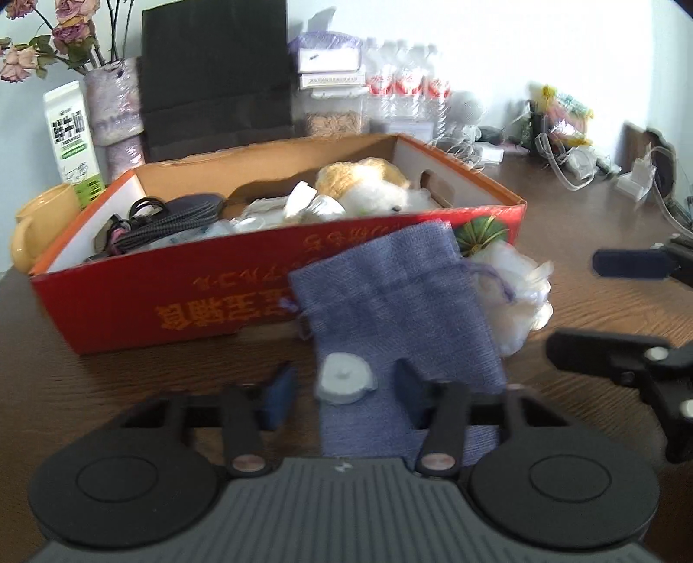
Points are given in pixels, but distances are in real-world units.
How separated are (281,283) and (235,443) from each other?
120 mm

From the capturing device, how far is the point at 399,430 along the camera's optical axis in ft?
0.46

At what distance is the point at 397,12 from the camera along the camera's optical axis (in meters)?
0.47

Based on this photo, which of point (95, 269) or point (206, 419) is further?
point (95, 269)

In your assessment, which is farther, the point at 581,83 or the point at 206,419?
the point at 581,83

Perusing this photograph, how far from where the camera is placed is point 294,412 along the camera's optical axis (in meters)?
0.15

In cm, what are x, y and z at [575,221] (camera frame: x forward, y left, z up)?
(34.9, -31.1, 9.1)

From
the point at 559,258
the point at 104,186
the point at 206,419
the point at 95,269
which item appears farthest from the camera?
the point at 104,186

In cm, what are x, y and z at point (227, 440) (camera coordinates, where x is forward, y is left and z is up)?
(6.6, 2.7, -3.5)

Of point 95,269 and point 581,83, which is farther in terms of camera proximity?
point 581,83

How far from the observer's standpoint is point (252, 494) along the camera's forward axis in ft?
0.16

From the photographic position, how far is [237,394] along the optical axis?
0.291 ft

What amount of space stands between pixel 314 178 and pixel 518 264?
0.28 m

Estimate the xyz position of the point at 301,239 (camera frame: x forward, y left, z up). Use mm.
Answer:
(163, 22, 25)

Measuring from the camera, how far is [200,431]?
0.461ft

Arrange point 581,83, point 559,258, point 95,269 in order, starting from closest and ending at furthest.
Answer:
1. point 95,269
2. point 559,258
3. point 581,83

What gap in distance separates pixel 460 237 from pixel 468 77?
62.5 centimetres

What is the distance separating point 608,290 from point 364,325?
245 mm

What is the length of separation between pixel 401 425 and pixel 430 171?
0.823ft

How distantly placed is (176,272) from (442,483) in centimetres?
15.6

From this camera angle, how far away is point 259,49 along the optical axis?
1.300 feet

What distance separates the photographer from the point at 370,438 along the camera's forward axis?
140 millimetres

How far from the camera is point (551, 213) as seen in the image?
36.4cm
